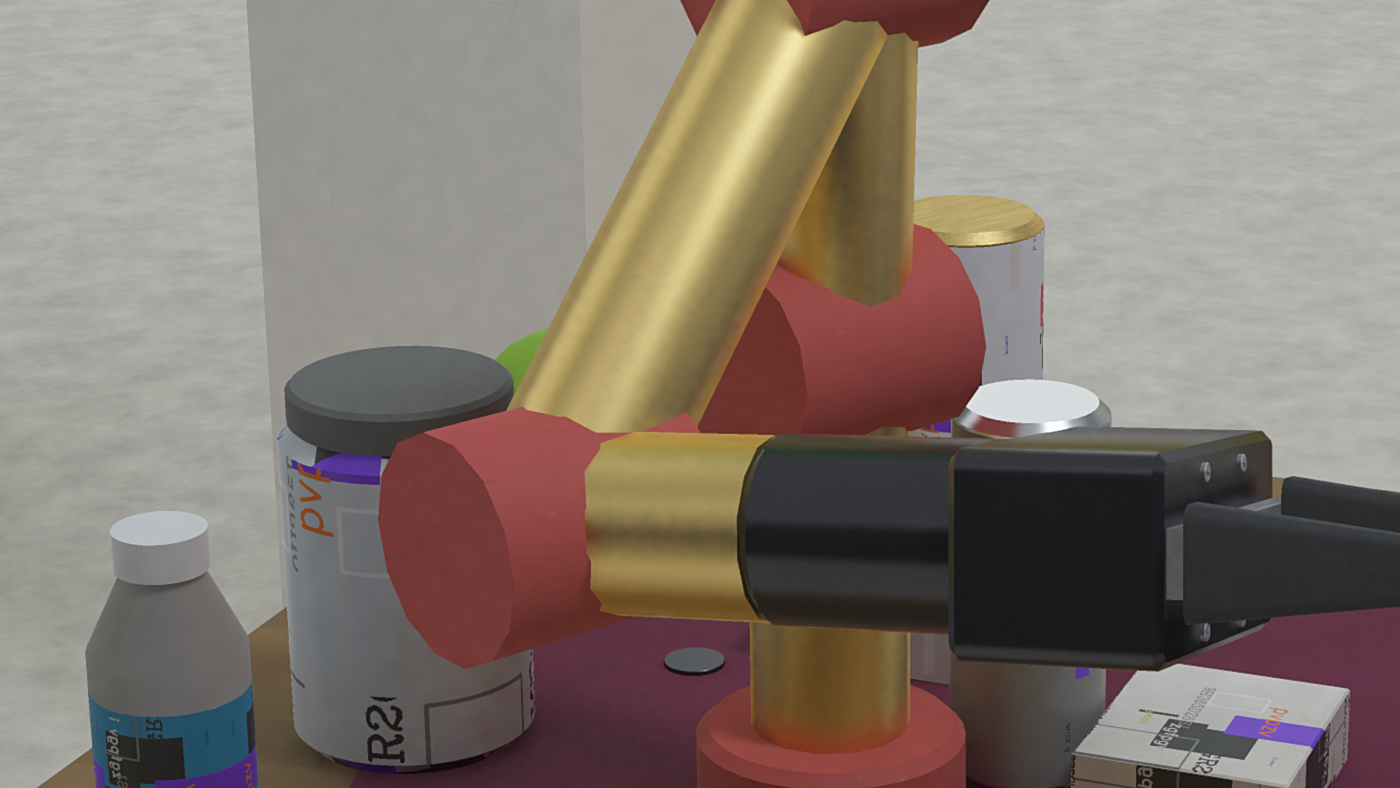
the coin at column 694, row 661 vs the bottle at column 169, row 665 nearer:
the bottle
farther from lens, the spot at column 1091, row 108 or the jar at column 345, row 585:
the spot at column 1091, row 108
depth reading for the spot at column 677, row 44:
250 cm
